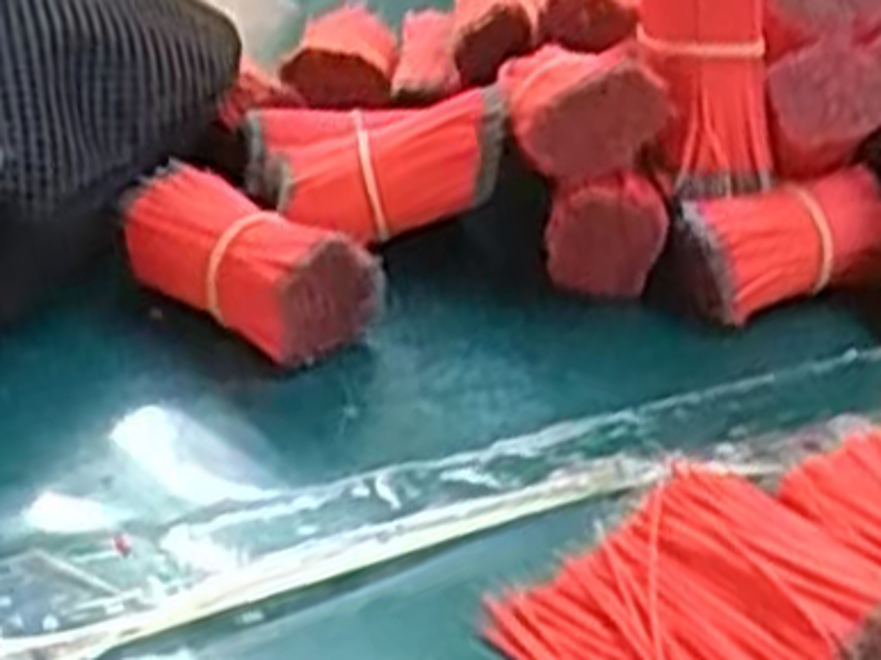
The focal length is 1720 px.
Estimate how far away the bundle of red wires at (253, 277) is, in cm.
47.0
